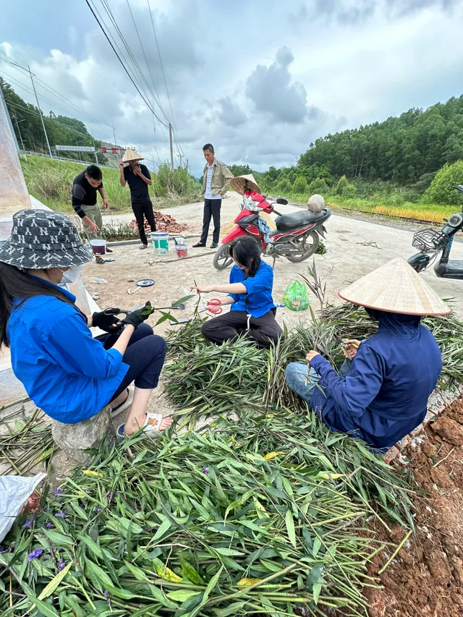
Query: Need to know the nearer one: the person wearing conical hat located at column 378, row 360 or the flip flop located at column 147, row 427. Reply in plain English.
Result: The person wearing conical hat is the nearer one.
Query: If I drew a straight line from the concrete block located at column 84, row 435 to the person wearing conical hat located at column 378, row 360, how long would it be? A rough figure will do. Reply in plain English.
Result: 4 ft or so.
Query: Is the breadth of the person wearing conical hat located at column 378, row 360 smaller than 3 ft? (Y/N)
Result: Y
